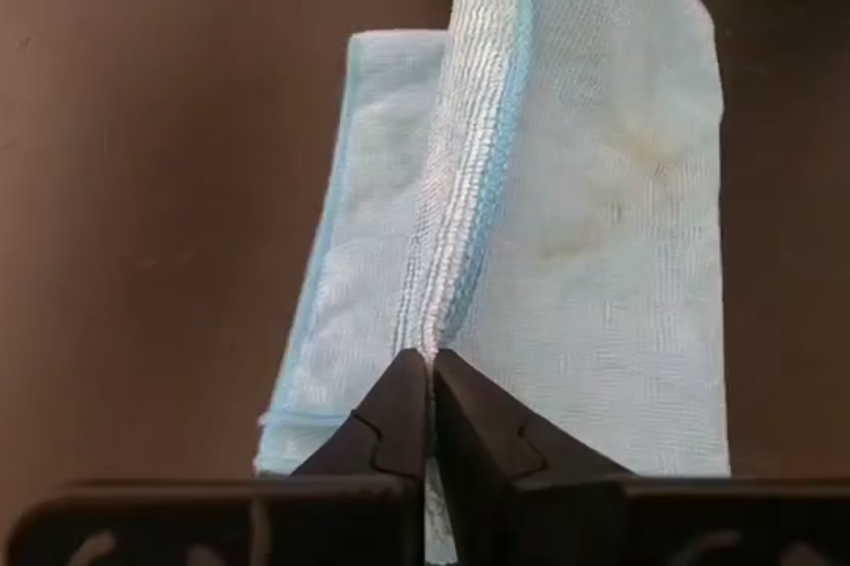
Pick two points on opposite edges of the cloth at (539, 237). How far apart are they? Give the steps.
Real size ≈ 15.4 cm
Opposite edges: (318, 237), (718, 237)
Apparent size = 718 - 318 = 400 px
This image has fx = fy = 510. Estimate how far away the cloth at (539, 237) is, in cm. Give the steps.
Depth = focal length × real size / apparent size = 510 × 15.4 / 400 = 19.6 cm
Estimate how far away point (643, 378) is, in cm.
17.6
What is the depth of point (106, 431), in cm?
20.5
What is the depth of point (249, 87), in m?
0.251
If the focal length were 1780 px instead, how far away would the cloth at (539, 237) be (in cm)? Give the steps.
Depth = focal length × real size / apparent size = 1780 × 15.4 / 400 = 68.5 cm
